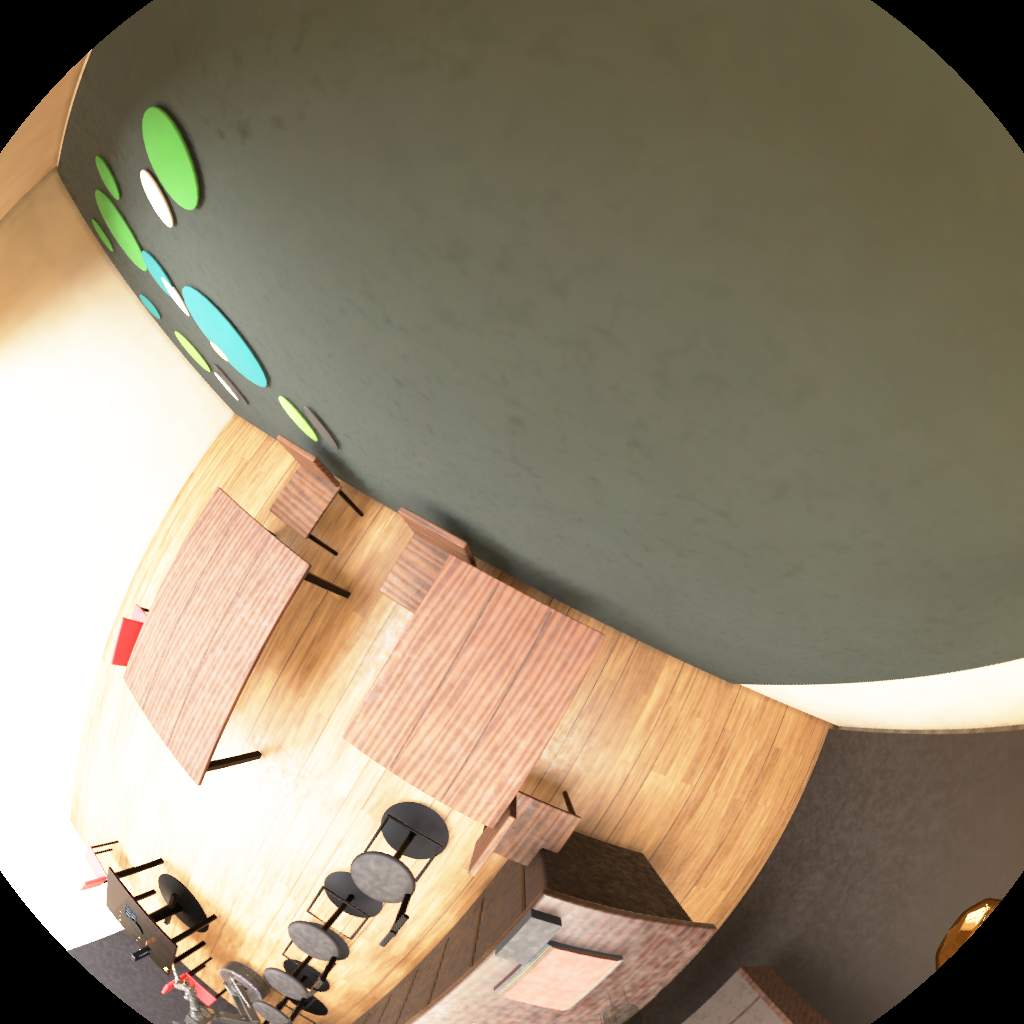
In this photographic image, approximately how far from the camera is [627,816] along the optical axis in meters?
1.862

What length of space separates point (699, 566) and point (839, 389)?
744mm

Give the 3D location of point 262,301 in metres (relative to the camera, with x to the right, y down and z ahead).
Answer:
(-0.822, -0.693, 0.915)

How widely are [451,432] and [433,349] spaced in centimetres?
34.8

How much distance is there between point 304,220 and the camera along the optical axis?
0.541 m

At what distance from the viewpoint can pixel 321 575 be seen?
2.545 meters

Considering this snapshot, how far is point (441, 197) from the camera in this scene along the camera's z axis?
1.367ft

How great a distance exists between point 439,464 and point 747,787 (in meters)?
3.003

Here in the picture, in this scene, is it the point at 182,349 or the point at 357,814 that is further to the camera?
the point at 182,349

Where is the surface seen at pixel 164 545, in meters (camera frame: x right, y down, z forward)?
(-3.496, 0.337, 2.641)

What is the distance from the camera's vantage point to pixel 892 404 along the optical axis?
30.7 centimetres

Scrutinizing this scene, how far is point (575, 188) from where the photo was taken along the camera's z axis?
0.334 metres

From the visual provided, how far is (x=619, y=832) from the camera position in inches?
71.47

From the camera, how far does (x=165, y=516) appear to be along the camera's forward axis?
2.763 meters

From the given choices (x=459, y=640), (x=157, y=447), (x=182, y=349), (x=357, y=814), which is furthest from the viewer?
(x=157, y=447)

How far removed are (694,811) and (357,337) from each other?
321.3cm

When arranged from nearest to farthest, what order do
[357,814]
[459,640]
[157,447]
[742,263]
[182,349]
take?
[742,263]
[459,640]
[357,814]
[182,349]
[157,447]

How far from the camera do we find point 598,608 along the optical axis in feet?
6.861

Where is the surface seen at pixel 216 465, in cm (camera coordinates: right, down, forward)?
(-297.3, -46.8, 296.1)

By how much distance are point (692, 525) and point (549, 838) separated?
1.834 metres

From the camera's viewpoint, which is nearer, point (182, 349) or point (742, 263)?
point (742, 263)

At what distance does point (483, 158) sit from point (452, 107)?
8.9 cm
